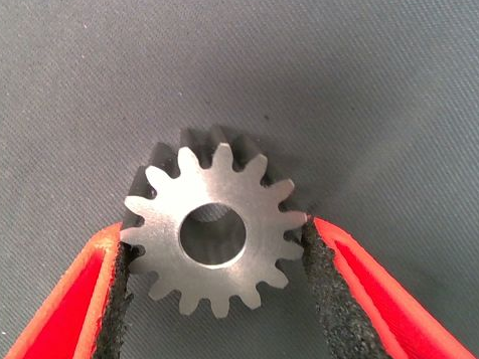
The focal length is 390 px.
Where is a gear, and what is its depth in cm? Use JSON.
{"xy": [202, 256], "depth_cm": 8.7}
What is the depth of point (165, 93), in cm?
10.5
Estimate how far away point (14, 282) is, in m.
0.116
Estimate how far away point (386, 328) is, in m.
0.064
